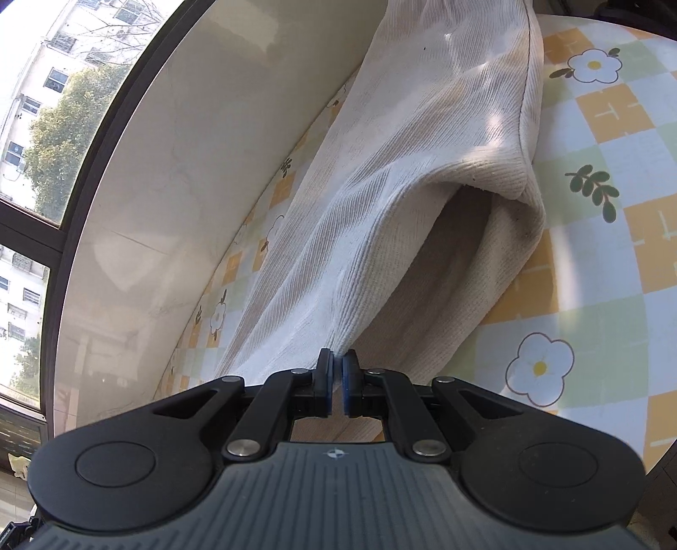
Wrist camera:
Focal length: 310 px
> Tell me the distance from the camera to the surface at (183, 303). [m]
0.570
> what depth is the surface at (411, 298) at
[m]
0.172
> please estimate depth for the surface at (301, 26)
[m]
0.380
